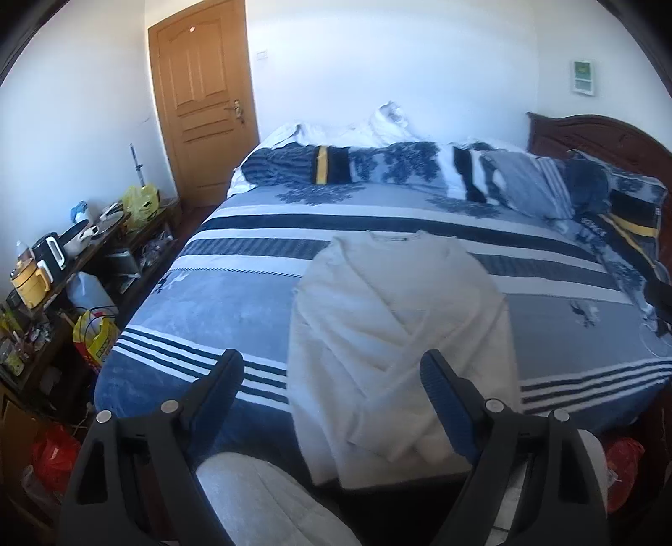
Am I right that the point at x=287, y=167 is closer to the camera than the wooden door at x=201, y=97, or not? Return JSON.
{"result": true}
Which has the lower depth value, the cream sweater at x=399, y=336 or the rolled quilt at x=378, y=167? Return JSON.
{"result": "cream sweater"}
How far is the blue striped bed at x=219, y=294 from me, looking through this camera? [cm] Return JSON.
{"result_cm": 58.3}
